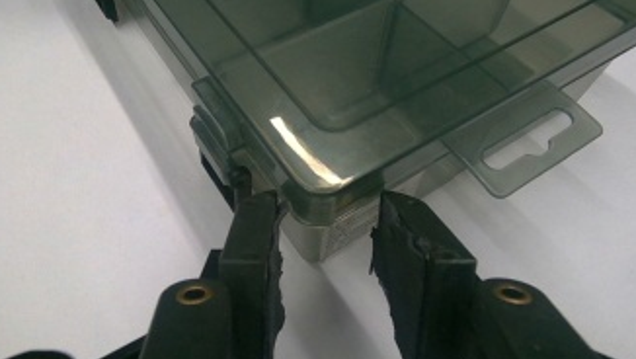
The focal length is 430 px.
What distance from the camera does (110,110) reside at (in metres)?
0.161

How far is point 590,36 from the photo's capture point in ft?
0.424

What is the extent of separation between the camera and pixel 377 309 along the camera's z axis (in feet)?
0.408

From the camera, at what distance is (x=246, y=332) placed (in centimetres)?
7.0

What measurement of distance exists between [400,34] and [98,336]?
124mm

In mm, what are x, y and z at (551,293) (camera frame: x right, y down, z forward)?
(70, 35, 130)

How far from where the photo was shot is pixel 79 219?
134 millimetres

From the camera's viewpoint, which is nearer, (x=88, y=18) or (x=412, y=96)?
(x=412, y=96)

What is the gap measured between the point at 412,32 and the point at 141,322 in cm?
11.6

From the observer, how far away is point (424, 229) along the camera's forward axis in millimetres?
80

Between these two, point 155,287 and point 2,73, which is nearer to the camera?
point 155,287

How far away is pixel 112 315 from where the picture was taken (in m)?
0.118

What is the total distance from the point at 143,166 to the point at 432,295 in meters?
0.113

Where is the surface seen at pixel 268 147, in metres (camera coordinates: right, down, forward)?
(-0.012, -0.007, 0.100)

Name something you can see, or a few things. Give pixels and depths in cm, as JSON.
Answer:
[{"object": "box", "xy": [389, 53], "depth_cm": 12.2}]

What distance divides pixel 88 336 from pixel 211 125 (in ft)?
0.227

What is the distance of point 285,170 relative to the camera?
9.6 cm

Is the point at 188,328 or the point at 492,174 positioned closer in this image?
the point at 188,328
